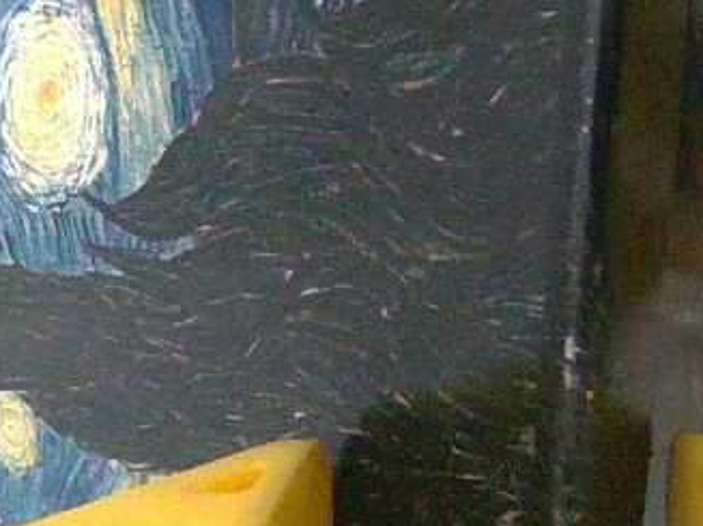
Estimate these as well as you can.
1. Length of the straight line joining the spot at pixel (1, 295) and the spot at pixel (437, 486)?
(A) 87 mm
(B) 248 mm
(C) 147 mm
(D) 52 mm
A
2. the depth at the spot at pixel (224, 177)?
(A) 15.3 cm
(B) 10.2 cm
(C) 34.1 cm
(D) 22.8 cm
B
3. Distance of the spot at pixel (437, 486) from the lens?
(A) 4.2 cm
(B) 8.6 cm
B
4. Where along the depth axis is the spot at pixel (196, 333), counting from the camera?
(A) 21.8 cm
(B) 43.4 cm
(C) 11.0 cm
C
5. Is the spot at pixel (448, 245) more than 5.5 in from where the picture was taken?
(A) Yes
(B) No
B
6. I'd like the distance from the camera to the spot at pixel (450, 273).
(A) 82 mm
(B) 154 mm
A
